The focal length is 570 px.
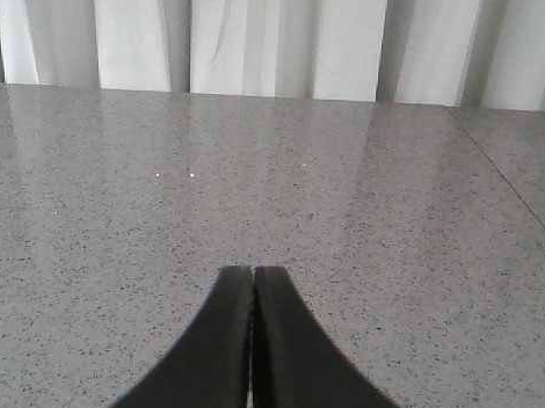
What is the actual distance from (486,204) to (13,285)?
0.465m

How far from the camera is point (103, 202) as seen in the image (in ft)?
1.831

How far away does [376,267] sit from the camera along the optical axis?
50.8 centimetres

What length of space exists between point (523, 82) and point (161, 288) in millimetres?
634

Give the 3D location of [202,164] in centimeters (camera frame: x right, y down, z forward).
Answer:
(-7.9, -4.5, 64.1)

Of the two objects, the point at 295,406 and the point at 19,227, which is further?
the point at 19,227

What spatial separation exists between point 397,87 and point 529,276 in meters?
0.408

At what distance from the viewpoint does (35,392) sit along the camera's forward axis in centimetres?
36.9

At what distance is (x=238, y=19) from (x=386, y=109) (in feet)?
0.812

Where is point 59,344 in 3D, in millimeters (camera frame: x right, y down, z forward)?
(-149, 98, 403)

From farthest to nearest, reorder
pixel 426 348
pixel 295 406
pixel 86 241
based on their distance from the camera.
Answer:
pixel 86 241 > pixel 426 348 > pixel 295 406

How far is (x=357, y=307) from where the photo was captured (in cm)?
46.1

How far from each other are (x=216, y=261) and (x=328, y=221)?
0.127 metres

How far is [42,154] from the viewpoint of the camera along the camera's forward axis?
62.8 centimetres

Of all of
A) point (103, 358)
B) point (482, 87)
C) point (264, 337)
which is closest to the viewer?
point (264, 337)

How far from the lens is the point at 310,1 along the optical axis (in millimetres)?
781

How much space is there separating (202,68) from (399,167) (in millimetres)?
319

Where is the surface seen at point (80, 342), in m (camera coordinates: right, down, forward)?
(-0.135, 0.097, 0.407)

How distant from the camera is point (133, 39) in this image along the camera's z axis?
779mm

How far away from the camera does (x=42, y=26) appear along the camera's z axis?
0.767 meters

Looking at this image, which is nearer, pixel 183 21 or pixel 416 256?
pixel 416 256

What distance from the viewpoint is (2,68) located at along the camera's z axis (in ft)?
2.692

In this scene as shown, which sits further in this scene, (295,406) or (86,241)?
(86,241)
